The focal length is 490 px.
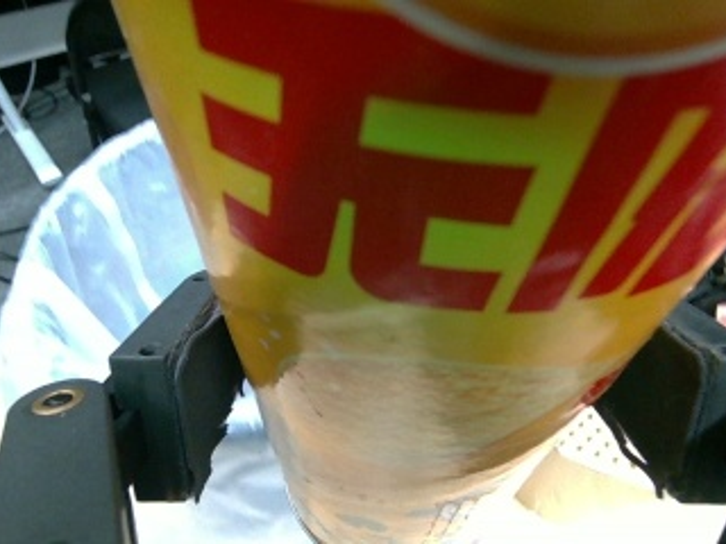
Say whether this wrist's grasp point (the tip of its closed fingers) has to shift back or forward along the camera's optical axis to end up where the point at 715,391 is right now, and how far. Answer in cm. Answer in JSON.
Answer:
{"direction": "back", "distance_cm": 4.6}

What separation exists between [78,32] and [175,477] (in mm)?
1285

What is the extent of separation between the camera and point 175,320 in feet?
0.254

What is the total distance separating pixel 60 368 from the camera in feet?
0.717

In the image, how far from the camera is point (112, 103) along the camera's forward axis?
1.199 meters

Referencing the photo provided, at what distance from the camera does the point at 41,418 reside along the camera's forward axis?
0.061 metres

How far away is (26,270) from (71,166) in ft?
5.701

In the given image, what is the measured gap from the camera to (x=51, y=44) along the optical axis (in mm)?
1670

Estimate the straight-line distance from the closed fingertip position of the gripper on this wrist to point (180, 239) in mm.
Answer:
284

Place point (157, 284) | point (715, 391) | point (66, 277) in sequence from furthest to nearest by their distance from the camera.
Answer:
point (157, 284)
point (66, 277)
point (715, 391)

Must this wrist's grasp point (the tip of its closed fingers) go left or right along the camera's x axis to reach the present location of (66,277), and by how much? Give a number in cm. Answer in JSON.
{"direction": "left", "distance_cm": 16.7}

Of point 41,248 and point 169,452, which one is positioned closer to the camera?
point 169,452

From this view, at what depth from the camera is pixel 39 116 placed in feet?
6.253

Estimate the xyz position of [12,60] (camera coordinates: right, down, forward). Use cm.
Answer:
(-115.8, -70.2, 163.2)

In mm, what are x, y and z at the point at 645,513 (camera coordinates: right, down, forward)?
(243, 208, 417)

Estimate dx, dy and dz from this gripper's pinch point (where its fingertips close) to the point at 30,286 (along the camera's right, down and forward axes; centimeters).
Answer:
(-16.5, -0.1, 11.5)

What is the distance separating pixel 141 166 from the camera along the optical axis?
1.023 ft

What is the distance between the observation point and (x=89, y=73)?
1.277 meters

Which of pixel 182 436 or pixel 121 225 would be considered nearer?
pixel 182 436

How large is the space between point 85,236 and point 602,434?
0.411m

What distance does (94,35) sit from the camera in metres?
1.102

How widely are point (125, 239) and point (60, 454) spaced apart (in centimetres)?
28.5

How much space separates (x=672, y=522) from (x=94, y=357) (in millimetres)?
464

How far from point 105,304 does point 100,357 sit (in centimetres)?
5.1

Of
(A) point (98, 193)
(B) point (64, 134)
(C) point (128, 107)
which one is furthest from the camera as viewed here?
(B) point (64, 134)

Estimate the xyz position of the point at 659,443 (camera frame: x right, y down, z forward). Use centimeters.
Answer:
(4.7, 2.7, 7.6)

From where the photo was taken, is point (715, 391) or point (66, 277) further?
point (66, 277)
